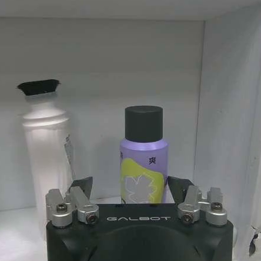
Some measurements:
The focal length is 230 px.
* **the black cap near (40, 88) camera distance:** 0.185m.
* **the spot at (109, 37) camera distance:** 0.244m.
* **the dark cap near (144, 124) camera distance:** 0.194m.
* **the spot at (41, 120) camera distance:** 0.186m.
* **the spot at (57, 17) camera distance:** 0.222m.
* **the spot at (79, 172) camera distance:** 0.274m.
